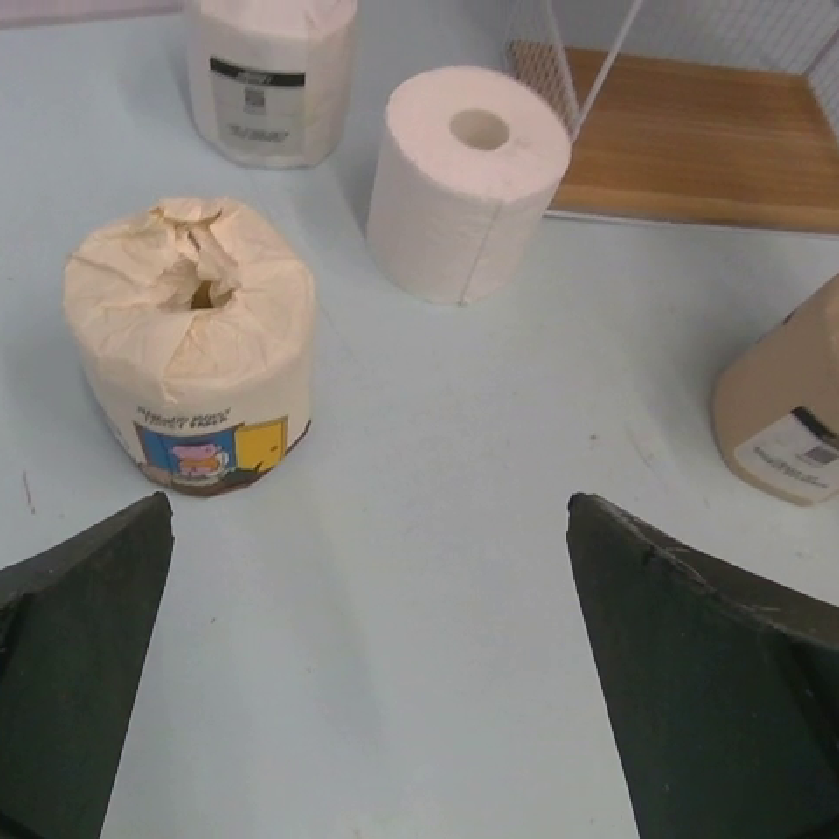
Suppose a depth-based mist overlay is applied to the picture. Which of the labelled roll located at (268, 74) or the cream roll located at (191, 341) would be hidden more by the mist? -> the labelled roll
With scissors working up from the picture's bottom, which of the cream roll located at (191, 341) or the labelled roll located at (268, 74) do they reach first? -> the cream roll
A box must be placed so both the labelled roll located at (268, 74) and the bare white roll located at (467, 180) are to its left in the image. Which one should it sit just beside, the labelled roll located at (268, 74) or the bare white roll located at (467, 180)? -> the bare white roll
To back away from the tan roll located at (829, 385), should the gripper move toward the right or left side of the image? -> left
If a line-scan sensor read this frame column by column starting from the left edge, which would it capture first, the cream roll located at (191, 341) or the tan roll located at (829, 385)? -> the cream roll
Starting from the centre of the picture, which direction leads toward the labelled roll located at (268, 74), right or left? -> left
